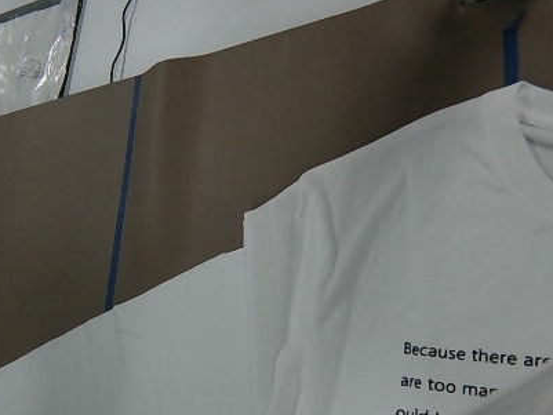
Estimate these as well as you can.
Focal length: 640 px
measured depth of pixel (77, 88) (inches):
37.4
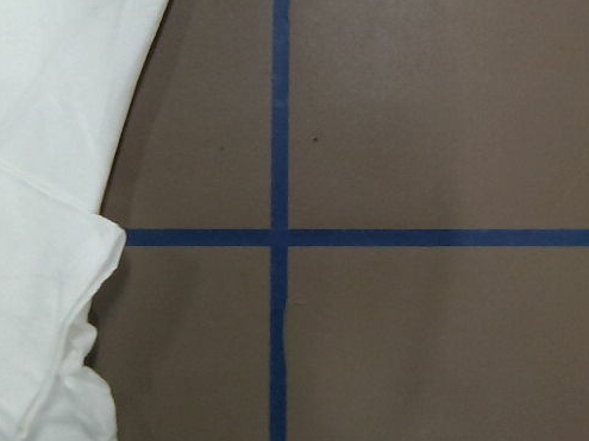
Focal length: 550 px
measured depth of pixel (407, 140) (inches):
12.4
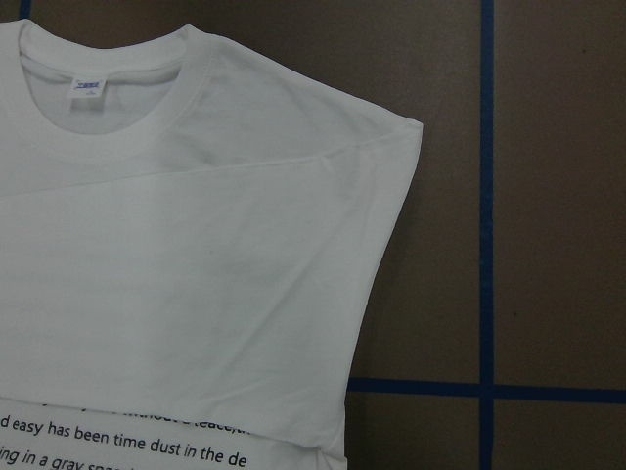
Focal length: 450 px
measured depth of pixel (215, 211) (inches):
14.3
